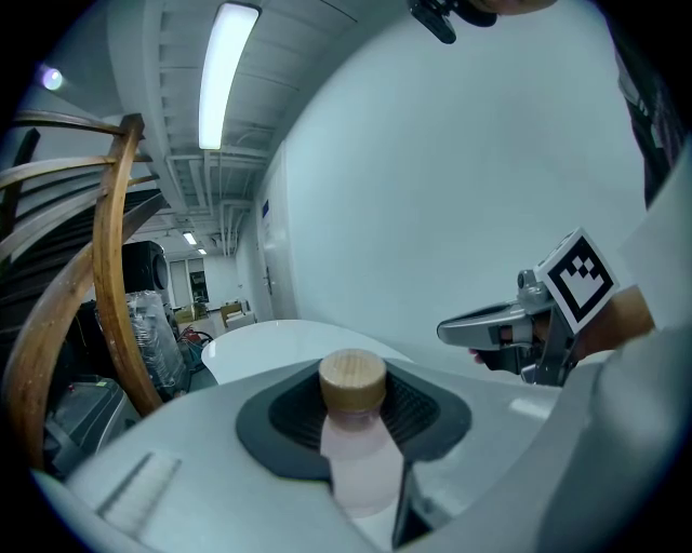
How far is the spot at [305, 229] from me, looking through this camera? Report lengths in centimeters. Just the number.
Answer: 91.0
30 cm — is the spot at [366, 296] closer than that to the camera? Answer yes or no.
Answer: No.
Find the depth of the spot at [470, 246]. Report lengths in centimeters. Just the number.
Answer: 33.1
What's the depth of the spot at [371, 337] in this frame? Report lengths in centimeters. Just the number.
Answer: 62.3
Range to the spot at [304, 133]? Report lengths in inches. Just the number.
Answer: 31.7
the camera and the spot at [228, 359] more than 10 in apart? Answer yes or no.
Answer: Yes.
